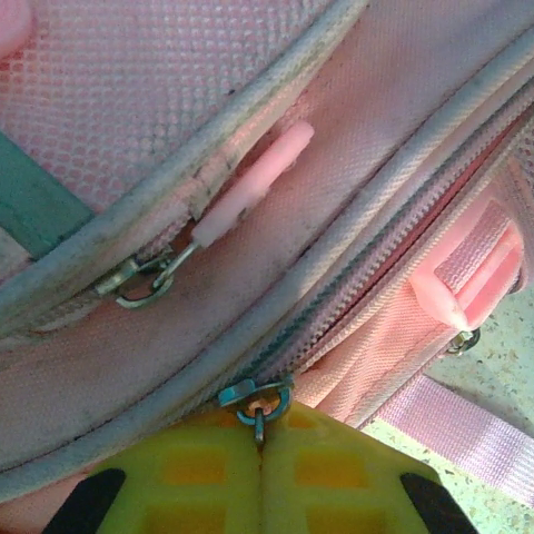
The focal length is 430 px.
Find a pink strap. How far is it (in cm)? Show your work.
Position in the image: (444, 422)
Edge pixels: (468, 472), (499, 419)
Size in pixels = √((499 − 468)² + (472 − 419)²) = 61 px
Physical size ≈ 2.6 cm
Depth = focal length × physical size ÷ size in pixels = 430 × 2.6 ÷ 61 = 18.3 cm
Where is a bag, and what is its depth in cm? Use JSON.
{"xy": [68, 327], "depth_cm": 7.2}
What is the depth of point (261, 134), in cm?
7.1
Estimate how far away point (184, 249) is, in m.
0.071
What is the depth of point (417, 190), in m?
0.082
